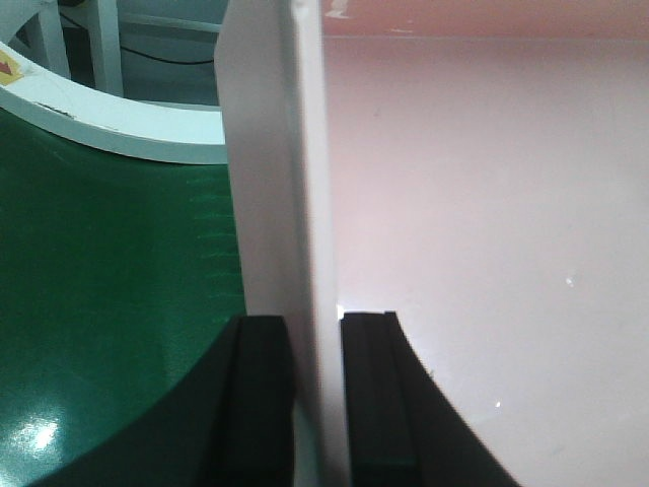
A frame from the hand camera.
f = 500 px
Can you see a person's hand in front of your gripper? No, there is no hand in view.
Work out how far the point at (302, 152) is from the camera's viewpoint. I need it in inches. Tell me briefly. It's 3.6 inches away.
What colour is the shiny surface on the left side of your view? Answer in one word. Green
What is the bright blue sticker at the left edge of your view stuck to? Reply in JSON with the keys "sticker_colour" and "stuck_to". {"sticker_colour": "yellow and red, not bright blue", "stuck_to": "a curved white rim"}
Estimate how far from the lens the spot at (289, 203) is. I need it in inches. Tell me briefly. Somewhere near 4.2 inches.
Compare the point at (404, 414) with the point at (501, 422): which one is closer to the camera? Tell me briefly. The point at (404, 414) is closer to the camera.
